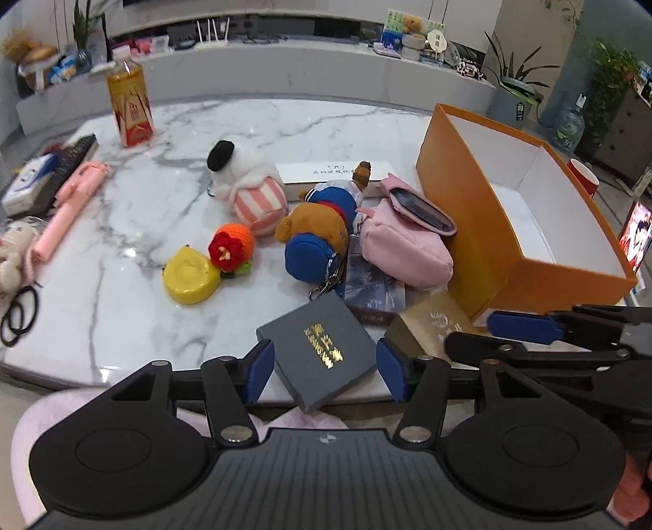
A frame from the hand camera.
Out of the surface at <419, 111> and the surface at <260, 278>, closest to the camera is the surface at <260, 278>.
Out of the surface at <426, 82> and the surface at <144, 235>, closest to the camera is the surface at <144, 235>.
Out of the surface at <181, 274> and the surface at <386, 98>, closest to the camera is the surface at <181, 274>.
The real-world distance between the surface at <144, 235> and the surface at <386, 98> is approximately 1.66 m.
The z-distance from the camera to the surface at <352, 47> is 1.35 m.
